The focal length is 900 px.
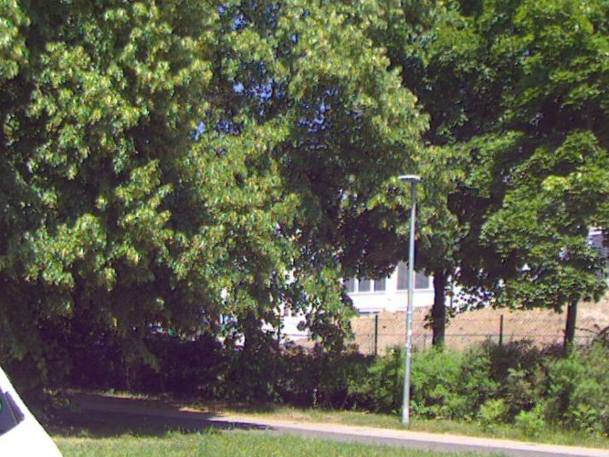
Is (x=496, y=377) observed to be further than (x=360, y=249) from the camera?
No

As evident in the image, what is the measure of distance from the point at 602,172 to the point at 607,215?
993mm

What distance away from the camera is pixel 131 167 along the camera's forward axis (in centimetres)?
1287

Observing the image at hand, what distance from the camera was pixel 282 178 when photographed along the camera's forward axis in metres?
21.3

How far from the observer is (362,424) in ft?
56.5

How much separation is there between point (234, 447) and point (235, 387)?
342 inches

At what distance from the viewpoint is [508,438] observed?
1608 centimetres

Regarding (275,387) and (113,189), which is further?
(275,387)

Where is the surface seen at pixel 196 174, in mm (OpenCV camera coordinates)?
(-1808, -858, 15051)

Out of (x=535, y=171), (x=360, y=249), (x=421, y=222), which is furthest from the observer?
(x=360, y=249)

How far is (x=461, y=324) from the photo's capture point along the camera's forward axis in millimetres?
36690

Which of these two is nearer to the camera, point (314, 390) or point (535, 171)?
point (535, 171)

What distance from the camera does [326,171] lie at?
77.2ft

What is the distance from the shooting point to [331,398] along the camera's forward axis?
21.3 meters

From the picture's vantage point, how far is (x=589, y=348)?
17.5 m

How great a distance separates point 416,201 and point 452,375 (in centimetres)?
352

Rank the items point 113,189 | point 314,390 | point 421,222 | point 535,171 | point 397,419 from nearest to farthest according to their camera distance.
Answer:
point 113,189, point 397,419, point 535,171, point 421,222, point 314,390

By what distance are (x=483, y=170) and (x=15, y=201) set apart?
10.7m

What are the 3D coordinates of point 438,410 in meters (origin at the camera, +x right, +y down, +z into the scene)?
(2.68, 3.55, 18.56)

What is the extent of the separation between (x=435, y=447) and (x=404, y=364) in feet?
16.9

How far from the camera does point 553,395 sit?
1789 cm

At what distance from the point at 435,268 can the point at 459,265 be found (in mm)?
969

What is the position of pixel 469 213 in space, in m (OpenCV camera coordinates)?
(3.51, -0.25, 20.60)
